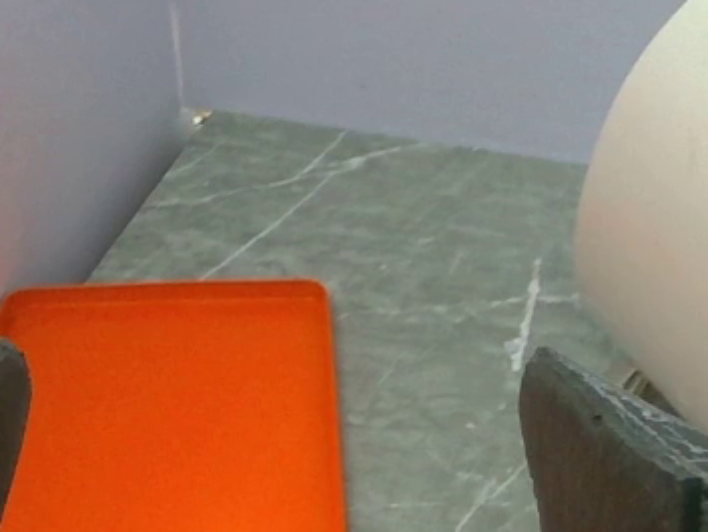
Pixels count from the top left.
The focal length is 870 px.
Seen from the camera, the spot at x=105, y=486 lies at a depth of 43.9 centimetres.
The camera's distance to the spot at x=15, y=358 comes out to 14.1 centimetres.
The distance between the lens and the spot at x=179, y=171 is 65.4 centimetres.
